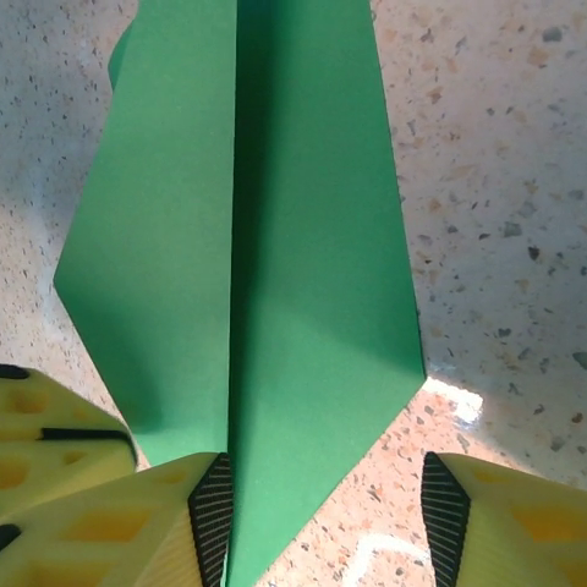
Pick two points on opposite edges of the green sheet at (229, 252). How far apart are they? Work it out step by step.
Actual span ≈ 15.5 cm
Endpoints: (199, 45), (274, 558)
Span in pixels = √((274 − 199)² + (558 − 45)²) = 518 px
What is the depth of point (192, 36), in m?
0.119
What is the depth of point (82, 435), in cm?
12.5
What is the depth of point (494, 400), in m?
0.098
